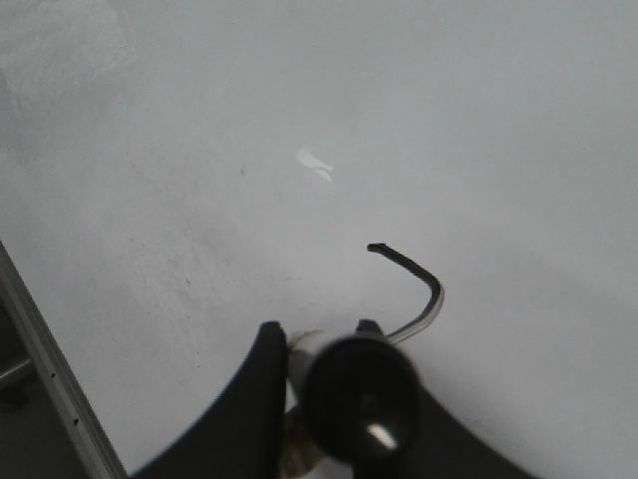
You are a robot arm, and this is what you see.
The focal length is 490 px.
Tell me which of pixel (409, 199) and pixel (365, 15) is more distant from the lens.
pixel (365, 15)
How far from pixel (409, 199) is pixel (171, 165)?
127 millimeters
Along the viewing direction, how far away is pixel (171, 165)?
255 millimeters
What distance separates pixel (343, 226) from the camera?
212 millimeters
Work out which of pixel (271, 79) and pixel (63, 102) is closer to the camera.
pixel (271, 79)
